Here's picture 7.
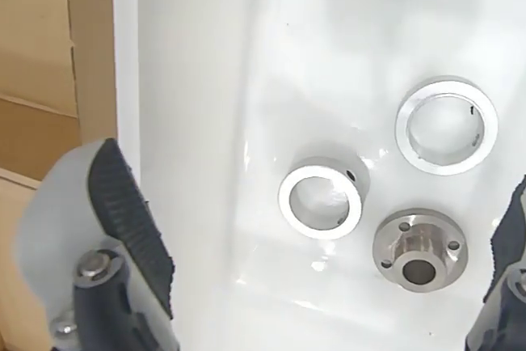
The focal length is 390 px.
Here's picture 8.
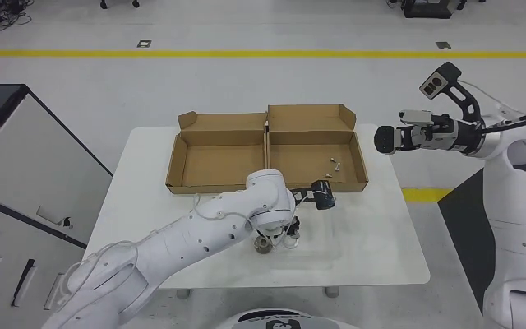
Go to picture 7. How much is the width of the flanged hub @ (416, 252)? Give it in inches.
2.1 in.

